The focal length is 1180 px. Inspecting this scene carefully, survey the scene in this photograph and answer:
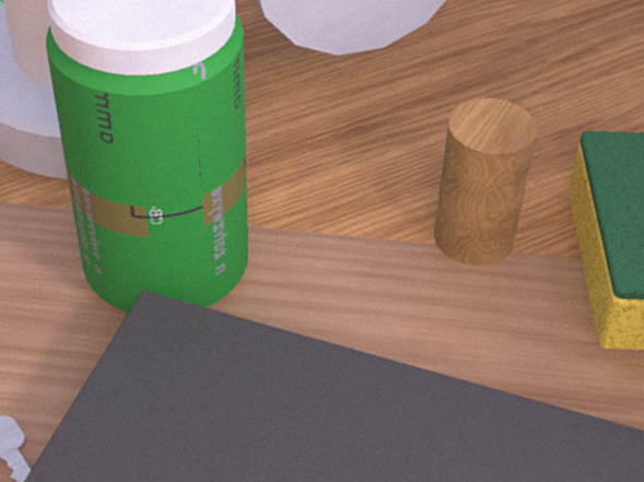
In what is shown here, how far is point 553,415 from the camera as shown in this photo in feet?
1.478

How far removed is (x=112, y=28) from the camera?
43.0cm

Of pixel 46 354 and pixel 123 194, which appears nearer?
pixel 123 194

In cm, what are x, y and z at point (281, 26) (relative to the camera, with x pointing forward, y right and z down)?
(55.6, -1.9, -10.1)

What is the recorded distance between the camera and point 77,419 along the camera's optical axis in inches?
17.45

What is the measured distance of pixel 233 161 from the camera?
486 millimetres

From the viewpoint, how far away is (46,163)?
584 millimetres

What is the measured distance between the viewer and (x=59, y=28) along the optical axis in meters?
0.434

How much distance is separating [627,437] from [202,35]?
219mm

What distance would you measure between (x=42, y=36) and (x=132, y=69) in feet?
0.512

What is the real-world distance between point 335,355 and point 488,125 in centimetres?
13.1

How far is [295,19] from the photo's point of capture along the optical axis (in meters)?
0.555

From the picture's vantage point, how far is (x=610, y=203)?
534 mm

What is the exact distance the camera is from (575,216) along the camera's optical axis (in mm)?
577

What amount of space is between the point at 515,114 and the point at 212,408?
194 millimetres

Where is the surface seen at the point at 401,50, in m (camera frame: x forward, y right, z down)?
(0.682, 0.046, -0.110)

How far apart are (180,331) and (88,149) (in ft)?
0.269

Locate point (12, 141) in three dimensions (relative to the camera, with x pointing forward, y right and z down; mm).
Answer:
(583, -154, -49)
